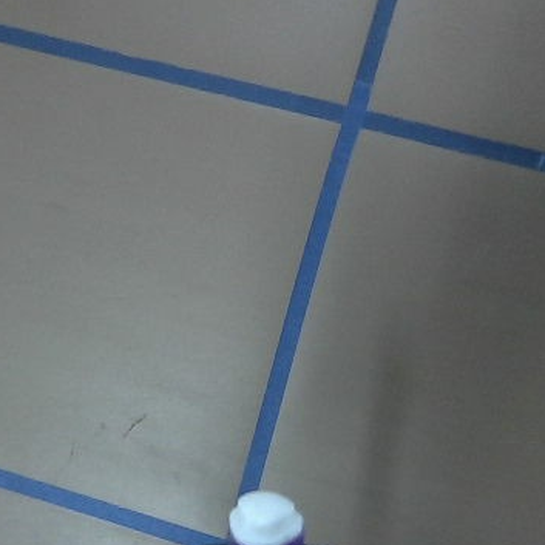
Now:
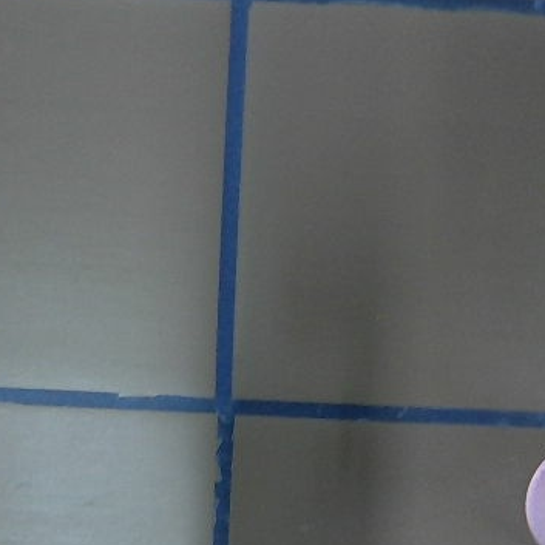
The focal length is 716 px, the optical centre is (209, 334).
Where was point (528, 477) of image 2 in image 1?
out of view
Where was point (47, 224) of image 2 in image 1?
[531, 436]
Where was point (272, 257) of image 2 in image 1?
out of view
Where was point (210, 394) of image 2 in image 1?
out of view
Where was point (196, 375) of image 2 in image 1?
out of view
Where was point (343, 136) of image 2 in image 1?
out of view
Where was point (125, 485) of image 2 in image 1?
out of view
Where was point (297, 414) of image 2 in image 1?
out of view
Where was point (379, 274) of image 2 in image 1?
out of view
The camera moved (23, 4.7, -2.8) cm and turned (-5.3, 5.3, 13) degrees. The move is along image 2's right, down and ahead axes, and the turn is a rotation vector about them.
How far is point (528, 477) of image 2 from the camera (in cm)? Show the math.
In image 1: out of view, so can't triangulate
Estimated depth ≈ 42.8 cm
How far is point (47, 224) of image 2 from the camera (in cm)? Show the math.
In image 1: (531, 436)
Lens distortion: small
Without the rotation = (531, 436) rotated by (5.3, -5.3, -13) degrees = (460, 303)
Shift in x = 460 - 47 = 413 px
Pixels from centre = 460 - 209 = 251 px
Depth = (focal length * move right - pixels from centre * move ahead) / shift = (716 * 23 - 251 * (-2.8)) / 413 = (16468 - (-702.8)) / 413 = 17170.8 / 413 = 41.6 cm
